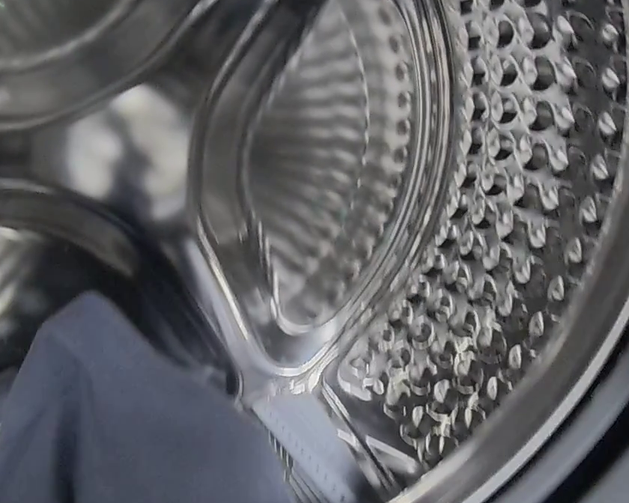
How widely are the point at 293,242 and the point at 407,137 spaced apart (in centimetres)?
14.7

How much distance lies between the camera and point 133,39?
0.20 meters

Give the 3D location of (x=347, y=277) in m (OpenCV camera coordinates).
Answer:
(0.030, 0.023, 0.361)

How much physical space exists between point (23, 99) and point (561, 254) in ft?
1.13

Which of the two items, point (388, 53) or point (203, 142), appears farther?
point (388, 53)

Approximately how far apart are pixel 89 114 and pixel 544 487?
0.28 m

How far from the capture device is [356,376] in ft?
1.12

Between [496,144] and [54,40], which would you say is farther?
[496,144]

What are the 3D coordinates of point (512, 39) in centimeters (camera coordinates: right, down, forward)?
(13.4, -14.6, 24.2)

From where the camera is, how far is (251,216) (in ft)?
0.91

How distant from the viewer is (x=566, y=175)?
0.778 feet

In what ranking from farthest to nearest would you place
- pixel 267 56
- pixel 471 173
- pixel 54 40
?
pixel 471 173, pixel 267 56, pixel 54 40

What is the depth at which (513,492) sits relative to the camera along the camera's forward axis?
120 millimetres

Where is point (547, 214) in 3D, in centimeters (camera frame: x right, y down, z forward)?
(15.8, -3.0, 25.2)

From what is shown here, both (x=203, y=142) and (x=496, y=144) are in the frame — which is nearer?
(x=203, y=142)

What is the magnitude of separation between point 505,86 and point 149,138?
9.48 inches

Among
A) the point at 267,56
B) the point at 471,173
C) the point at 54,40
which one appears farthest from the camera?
the point at 471,173

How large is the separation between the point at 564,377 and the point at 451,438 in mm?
147

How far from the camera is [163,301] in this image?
0.27m

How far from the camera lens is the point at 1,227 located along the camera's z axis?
0.677ft

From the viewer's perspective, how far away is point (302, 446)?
257 millimetres

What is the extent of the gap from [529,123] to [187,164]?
22.8 cm

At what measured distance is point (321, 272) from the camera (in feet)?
1.14
